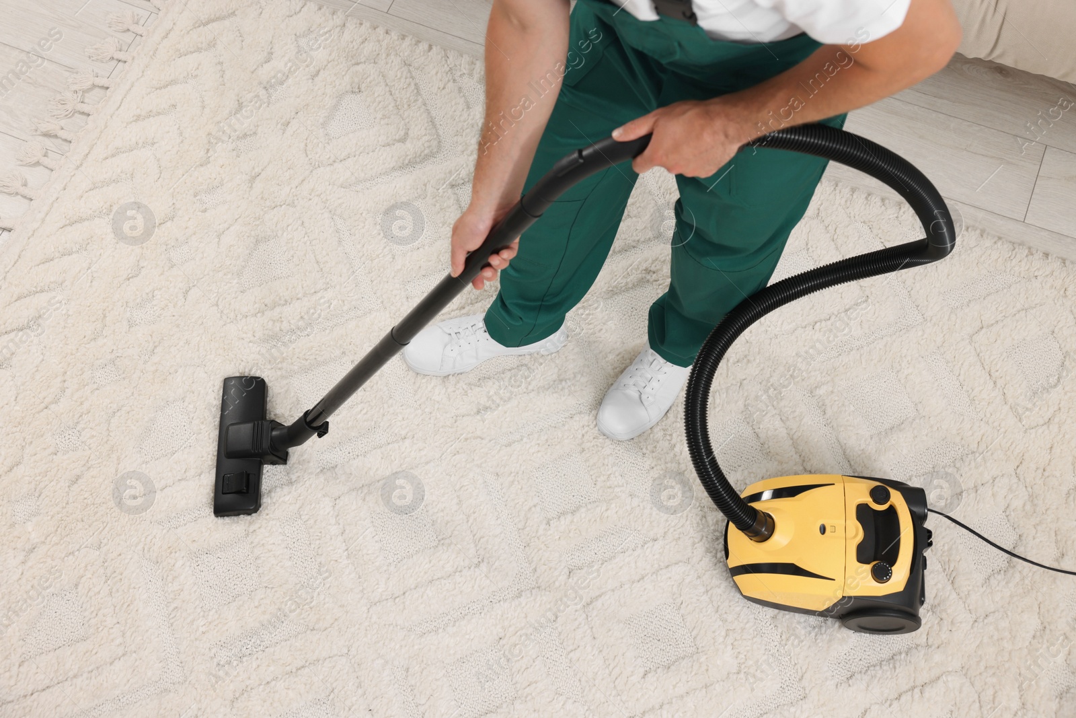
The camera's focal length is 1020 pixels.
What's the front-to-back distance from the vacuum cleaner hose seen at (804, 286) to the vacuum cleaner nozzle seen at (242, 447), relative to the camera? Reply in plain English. 0.28 m, approximately.
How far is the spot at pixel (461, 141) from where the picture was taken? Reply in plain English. The camera is 2.14 m from the spot at pixel (461, 141).
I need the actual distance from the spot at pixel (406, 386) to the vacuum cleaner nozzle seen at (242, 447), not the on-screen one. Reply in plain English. Straight line: 0.32 m.
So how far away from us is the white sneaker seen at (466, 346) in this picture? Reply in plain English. 1.93 m, roughly.
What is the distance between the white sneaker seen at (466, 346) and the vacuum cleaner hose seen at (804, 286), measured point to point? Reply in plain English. The distance is about 0.67 m.
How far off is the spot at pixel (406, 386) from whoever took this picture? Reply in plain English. Roughly 1.95 m.
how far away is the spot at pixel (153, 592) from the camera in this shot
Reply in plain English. Looks like 1.81 m.
